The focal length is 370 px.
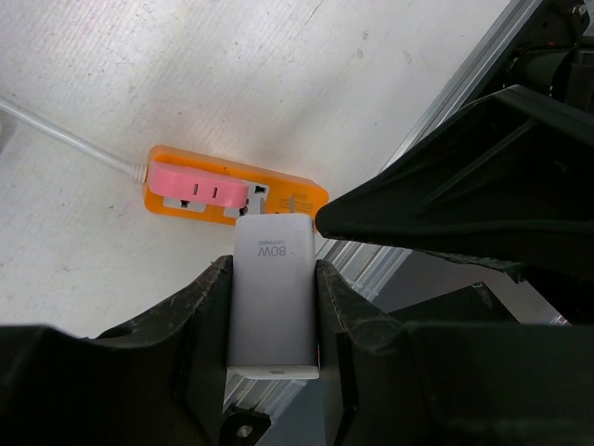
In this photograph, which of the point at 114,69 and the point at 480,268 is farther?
the point at 480,268

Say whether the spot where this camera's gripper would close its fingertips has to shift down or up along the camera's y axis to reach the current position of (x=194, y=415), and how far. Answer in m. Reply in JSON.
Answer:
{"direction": "down", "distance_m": 0.028}

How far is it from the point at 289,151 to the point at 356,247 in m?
0.147

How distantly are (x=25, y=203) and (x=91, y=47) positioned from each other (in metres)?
0.128

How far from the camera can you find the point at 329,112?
34.2 cm

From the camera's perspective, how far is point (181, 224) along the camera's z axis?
331mm

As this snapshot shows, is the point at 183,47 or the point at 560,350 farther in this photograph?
the point at 183,47

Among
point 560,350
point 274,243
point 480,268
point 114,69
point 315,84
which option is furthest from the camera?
point 480,268

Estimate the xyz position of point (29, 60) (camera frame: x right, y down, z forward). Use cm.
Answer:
(-17.7, -11.2, 24.5)

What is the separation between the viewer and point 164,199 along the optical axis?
0.285 meters

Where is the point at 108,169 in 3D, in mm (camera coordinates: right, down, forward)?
(-146, -45, 290)

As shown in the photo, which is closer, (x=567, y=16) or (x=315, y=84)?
(x=315, y=84)

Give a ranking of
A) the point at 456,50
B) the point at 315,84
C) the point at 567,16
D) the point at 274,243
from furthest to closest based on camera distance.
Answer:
the point at 567,16
the point at 456,50
the point at 315,84
the point at 274,243

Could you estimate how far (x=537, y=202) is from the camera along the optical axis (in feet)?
0.361

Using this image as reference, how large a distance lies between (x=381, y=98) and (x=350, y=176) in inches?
3.19

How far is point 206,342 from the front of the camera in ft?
0.312

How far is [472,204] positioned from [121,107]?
0.852ft

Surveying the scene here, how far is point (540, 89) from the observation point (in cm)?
35.5

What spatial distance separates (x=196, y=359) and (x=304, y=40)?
0.960 ft

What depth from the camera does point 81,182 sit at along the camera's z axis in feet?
0.938

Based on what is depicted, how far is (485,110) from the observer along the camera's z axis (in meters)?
0.132

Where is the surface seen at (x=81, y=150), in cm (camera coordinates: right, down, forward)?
(-16.0, -5.8, 27.7)

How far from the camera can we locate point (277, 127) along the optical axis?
0.329 metres

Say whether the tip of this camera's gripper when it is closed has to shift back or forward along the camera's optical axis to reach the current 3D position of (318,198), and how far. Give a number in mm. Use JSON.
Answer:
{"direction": "forward", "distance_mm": 189}

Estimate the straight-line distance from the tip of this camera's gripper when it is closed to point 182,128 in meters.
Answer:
0.196

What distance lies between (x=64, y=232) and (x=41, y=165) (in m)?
0.057

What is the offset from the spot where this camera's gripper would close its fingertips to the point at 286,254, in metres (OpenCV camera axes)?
(0.004, -0.007, -0.016)
